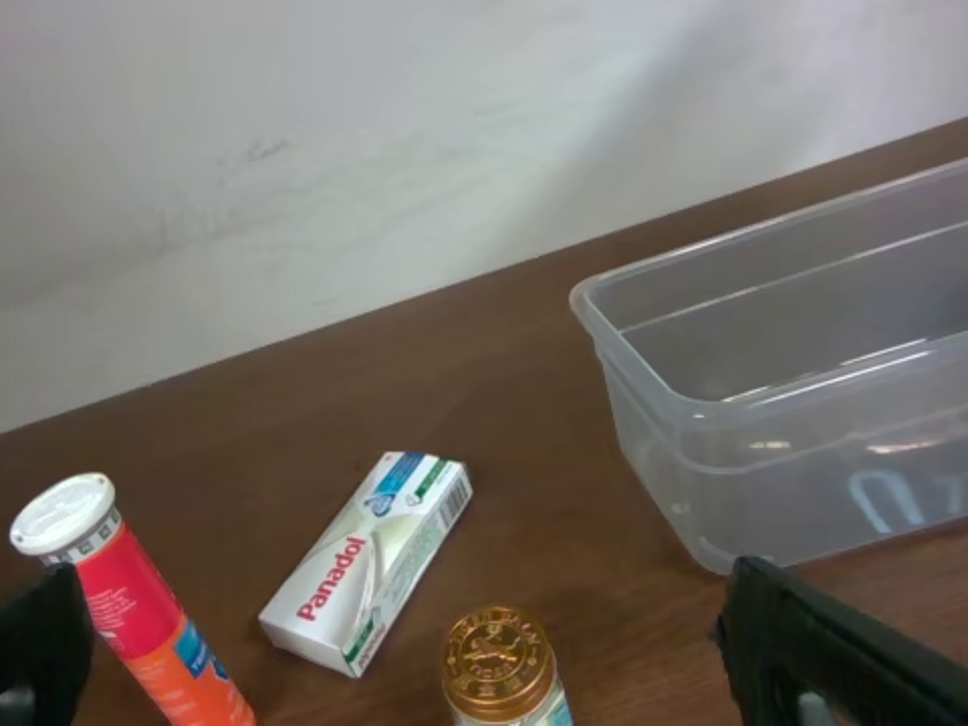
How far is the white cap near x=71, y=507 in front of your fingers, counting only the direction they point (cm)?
9.2 centimetres
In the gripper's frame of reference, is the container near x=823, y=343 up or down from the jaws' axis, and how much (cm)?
Down by 7.4 centimetres
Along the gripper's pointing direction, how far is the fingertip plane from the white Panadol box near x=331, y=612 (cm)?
13.9 centimetres
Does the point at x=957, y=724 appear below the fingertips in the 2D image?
Yes
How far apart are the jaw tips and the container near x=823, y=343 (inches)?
13.7 inches
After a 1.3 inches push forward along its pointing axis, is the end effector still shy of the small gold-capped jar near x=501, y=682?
Yes
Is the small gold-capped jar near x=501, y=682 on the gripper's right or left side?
Right
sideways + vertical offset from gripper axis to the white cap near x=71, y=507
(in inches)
Left by 4.2 inches, then down by 2.3 inches
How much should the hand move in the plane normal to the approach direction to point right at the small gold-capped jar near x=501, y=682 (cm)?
Right by 2.9 centimetres, then down by 10.9 centimetres
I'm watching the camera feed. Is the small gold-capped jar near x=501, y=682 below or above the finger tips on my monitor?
Below
